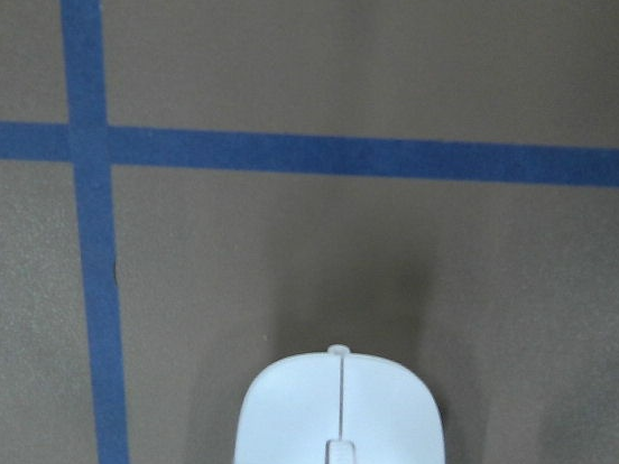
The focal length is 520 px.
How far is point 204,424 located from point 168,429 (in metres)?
0.012

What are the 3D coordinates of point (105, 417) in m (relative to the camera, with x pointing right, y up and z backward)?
(-0.067, -0.062, -0.171)

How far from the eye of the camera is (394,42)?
0.436 feet

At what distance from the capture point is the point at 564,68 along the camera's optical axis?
5.27 inches

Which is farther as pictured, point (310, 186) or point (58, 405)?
point (58, 405)

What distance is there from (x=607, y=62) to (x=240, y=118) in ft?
0.313

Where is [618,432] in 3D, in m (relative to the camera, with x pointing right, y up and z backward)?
(0.099, -0.064, -0.168)

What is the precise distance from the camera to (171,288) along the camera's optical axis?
0.156 meters

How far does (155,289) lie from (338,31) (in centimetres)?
9.0

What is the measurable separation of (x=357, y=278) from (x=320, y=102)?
0.051 metres

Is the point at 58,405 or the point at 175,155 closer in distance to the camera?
the point at 175,155

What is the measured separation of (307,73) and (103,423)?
13.0cm

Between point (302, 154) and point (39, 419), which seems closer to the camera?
point (302, 154)

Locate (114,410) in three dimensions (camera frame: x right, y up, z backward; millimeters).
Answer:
(-64, -59, -170)

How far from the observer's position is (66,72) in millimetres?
138

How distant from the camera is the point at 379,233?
0.487ft

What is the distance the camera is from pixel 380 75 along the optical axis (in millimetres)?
136

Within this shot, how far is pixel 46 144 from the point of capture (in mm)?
144

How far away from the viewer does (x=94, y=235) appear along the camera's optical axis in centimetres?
15.2

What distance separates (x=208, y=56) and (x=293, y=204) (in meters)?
0.045

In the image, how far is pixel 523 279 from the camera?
0.152m
